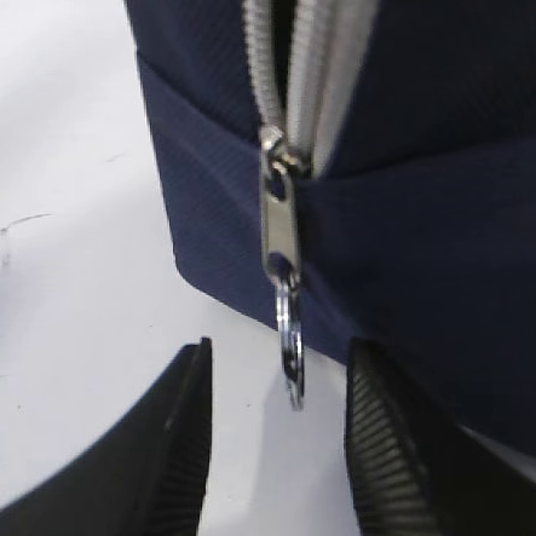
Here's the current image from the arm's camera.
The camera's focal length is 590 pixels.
Operator: gripper cam: up or down to line up with the zipper?
Robot: up
